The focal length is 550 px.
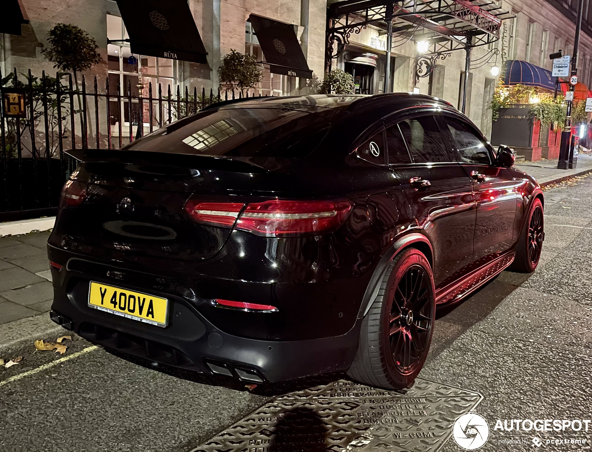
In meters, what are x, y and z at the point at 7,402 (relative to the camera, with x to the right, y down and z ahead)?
(-1.60, 0.98, 3.04)

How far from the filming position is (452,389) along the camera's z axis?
321cm

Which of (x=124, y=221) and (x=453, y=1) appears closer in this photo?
(x=124, y=221)

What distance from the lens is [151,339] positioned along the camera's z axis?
268 cm

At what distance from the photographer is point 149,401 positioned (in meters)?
3.04

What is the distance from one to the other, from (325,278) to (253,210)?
0.47 m

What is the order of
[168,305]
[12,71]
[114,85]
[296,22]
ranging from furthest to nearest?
[296,22] → [114,85] → [12,71] → [168,305]

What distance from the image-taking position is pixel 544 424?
287 cm

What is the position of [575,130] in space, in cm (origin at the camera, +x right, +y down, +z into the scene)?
(1469, -502, 2878)

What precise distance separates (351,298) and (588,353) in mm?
2131

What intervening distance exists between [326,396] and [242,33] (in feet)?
39.6

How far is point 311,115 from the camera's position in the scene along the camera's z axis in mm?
3305

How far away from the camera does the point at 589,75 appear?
160 ft

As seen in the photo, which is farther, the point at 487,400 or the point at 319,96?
the point at 319,96

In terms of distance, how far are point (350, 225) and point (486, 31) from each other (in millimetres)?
18375

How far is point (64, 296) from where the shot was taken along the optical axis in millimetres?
2998

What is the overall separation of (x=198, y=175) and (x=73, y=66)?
836cm

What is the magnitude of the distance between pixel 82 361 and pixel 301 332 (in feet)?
5.90

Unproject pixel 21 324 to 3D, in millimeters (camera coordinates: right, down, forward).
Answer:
(-1934, 696, 3861)

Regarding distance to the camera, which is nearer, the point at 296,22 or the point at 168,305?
the point at 168,305

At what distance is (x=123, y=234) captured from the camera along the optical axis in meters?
2.78

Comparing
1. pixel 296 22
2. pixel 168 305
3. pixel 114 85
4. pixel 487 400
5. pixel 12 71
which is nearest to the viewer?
pixel 168 305

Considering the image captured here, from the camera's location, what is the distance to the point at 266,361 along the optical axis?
8.16 ft
